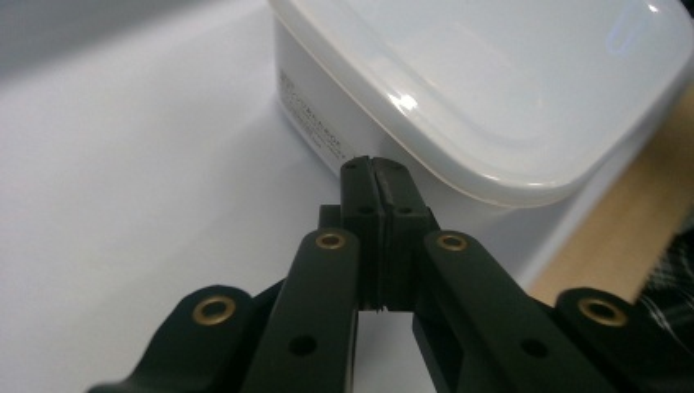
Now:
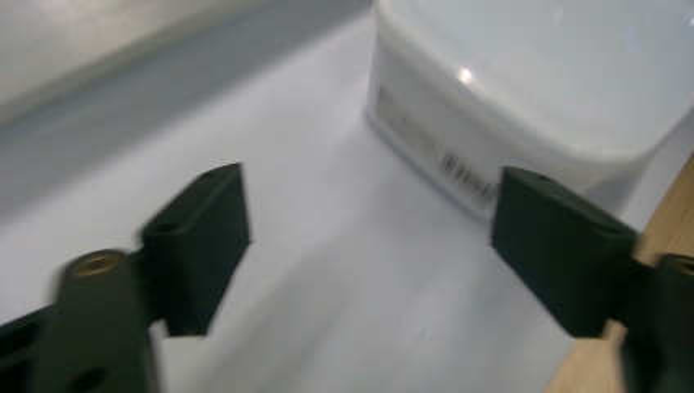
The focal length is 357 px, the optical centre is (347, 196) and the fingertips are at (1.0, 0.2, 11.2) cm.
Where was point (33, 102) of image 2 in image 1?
out of view
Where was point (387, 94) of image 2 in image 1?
[289, 80]
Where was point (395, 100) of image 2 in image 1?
[297, 88]
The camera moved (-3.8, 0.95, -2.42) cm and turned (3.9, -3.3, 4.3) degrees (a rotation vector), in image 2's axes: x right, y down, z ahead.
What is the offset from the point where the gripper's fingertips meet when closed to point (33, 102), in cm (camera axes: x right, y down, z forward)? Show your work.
Match in image 1: out of view, so can't triangulate
Depth by eye ≈ 16.0 cm
Right of the camera ≈ -14.2 cm
Down from the camera ≈ -4.3 cm
From the fingertips = (right, down, depth) - fingertips = (-14.2, -4.3, 16.0) - (1.0, 0.2, 11.2) = (-15.2, -4.5, 4.8) cm
If I closed now, would that point be between the fingertips? no
